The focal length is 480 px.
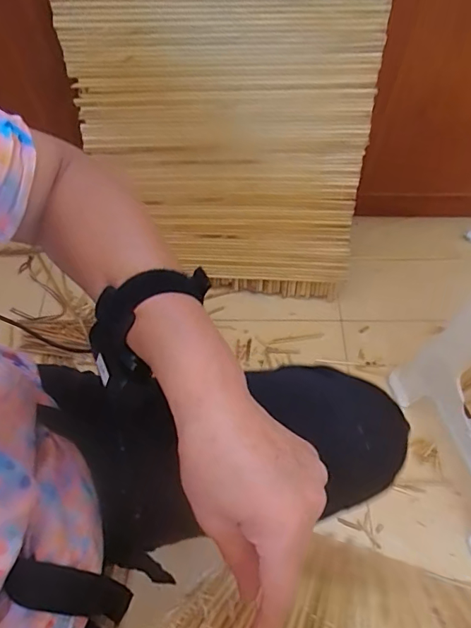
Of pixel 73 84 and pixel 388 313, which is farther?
pixel 388 313

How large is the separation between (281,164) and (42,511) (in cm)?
60.5

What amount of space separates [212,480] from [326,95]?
620mm

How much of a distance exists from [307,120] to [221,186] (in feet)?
0.56

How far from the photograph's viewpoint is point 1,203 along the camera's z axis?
0.972 feet

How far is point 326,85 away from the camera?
68.4 cm

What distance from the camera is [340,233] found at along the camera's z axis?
83.1 centimetres

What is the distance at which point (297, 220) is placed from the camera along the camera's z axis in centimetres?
82.2

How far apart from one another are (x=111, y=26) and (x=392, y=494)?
79.0 cm

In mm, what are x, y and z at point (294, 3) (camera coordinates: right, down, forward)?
(77, -401, 618)

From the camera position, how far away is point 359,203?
972 millimetres

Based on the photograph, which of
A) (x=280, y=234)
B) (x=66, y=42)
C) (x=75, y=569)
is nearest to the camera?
(x=75, y=569)

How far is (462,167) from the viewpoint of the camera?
2.959 ft

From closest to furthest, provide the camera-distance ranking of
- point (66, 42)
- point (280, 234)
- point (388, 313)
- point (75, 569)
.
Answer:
point (75, 569), point (66, 42), point (280, 234), point (388, 313)

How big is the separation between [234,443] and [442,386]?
1.795ft

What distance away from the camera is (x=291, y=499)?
0.24m

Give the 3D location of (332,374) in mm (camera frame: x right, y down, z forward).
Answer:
(87, 54, 428)

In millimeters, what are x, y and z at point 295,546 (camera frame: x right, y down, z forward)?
(31, 120, 245)

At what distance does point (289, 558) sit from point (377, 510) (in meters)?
0.55

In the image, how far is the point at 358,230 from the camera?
1001 millimetres

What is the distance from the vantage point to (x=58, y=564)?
35.0 cm

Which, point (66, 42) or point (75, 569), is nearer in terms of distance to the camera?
point (75, 569)
